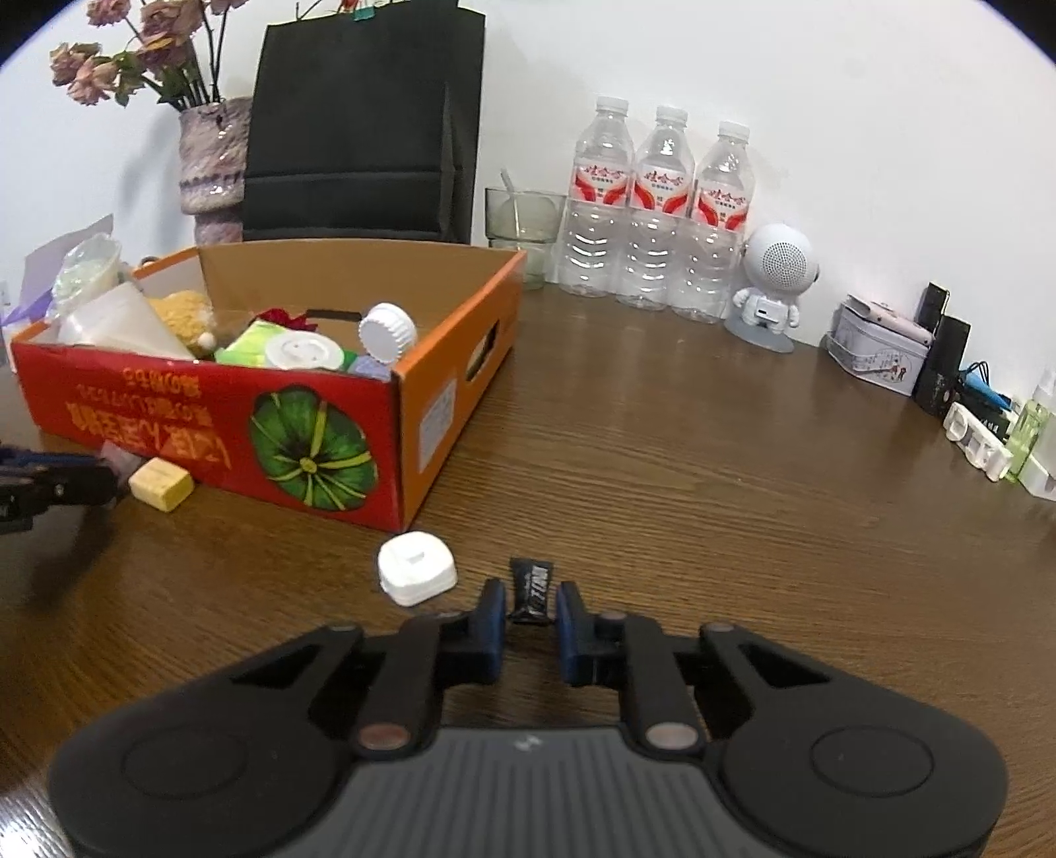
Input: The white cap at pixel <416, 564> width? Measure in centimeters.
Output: Roughly 2.8 cm.
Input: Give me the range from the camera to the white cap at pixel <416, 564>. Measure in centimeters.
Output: I'd say 17.4 cm.
